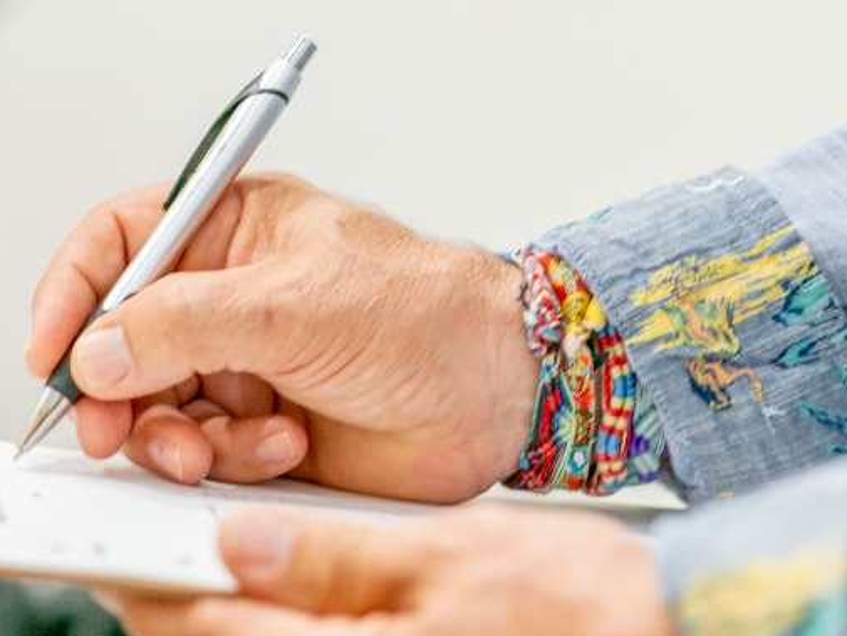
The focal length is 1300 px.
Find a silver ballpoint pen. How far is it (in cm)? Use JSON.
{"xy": [183, 215], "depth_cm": 41.5}
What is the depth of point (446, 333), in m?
0.42
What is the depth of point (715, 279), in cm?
40.3
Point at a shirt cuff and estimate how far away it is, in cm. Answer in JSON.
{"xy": [730, 331], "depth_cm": 39.9}
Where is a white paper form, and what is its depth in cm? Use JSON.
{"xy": [83, 516], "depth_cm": 31.8}
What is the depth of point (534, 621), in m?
0.24
